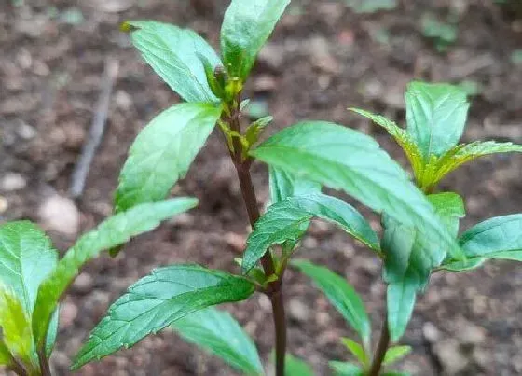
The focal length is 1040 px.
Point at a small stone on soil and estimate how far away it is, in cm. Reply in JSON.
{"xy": [60, 215], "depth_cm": 48.1}
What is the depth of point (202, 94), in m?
0.29
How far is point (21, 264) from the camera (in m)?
0.30
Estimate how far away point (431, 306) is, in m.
0.46
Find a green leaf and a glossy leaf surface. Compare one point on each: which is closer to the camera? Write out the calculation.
Green leaf: at (355, 174), depth ≈ 24.7 cm
Glossy leaf surface: at (160, 306), depth ≈ 28.7 cm
Depths: 24.7 < 28.7
Closer to the camera: green leaf
